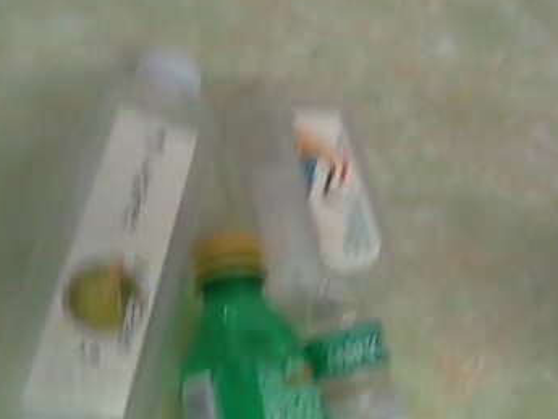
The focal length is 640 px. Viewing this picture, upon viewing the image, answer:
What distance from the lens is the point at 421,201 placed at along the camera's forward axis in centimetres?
39.0

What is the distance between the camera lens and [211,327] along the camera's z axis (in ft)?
0.86

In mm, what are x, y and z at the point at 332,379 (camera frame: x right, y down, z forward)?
(23, 75, 276)

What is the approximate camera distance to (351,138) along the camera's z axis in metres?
0.31

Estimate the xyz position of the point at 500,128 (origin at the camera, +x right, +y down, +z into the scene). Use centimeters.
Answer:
(15.9, -5.9, 44.6)

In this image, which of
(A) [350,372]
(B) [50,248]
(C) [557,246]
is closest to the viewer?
(B) [50,248]

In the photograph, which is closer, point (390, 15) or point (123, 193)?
point (123, 193)

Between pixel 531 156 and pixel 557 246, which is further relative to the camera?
pixel 531 156

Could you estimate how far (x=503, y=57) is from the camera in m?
0.48

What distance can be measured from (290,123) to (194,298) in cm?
9.5

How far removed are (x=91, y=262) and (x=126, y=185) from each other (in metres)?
0.04

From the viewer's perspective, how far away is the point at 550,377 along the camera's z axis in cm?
36.2

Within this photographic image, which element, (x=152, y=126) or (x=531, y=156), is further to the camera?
(x=531, y=156)

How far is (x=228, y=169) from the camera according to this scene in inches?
13.86

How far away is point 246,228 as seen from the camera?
0.34 meters

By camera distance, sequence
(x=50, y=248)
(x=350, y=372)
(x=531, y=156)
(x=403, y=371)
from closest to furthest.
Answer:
(x=50, y=248), (x=350, y=372), (x=403, y=371), (x=531, y=156)

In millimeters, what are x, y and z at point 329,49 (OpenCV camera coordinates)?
(33, -103, 420)

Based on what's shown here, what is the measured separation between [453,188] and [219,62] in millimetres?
164

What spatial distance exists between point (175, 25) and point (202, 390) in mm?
225

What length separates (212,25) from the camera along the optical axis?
394mm

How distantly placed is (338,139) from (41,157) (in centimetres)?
14.0

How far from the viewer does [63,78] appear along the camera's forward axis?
343 mm

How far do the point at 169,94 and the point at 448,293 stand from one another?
0.629ft
